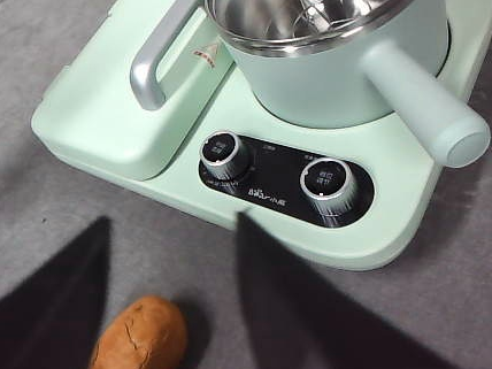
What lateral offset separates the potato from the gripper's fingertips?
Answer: Left 2.1 cm.
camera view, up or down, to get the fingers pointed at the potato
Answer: Down.
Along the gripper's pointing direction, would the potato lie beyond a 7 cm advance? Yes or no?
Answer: Yes.
